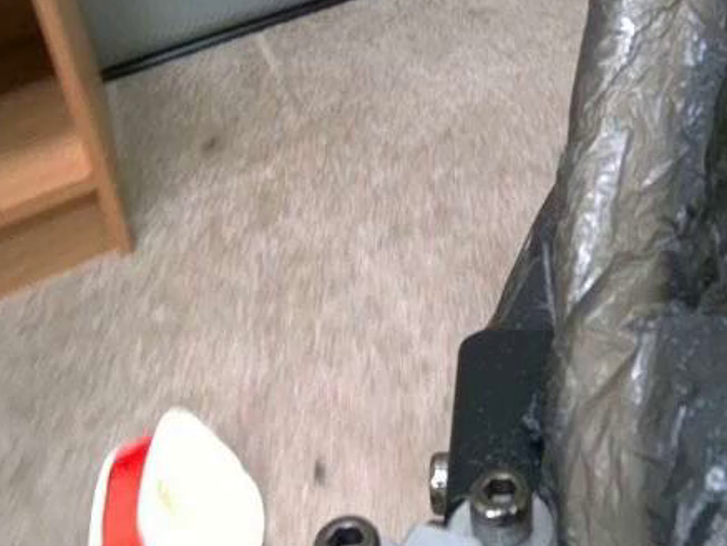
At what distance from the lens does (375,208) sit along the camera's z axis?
72.5 centimetres

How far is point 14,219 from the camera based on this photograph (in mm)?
742

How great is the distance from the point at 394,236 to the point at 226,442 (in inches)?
7.56

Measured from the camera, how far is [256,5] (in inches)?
39.77

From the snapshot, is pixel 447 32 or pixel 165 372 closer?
pixel 165 372

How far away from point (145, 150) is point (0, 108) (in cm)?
13.4

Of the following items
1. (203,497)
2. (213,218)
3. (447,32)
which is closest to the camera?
(203,497)

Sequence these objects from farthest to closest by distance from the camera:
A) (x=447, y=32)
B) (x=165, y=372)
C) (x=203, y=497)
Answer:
(x=447, y=32), (x=165, y=372), (x=203, y=497)

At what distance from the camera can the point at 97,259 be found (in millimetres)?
764

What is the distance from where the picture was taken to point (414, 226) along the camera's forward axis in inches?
27.29

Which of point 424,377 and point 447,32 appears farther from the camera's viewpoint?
point 447,32

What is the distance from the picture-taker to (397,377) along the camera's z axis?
58.6 centimetres

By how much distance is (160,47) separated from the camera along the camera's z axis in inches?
39.63

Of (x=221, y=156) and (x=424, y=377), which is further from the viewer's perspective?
(x=221, y=156)

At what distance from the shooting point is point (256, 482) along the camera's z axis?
553mm

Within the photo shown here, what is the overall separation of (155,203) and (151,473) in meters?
0.30

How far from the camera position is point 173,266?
739 mm

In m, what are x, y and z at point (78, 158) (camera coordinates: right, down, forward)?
(-0.248, -0.077, 0.774)

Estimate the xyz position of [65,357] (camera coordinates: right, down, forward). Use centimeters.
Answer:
(-22.9, 5.0, 68.8)

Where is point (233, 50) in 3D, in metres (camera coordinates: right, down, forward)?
(-0.145, -0.192, 0.967)

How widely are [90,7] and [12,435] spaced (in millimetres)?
456

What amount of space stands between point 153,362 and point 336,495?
0.653ft

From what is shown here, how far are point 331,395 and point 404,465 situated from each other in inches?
3.07
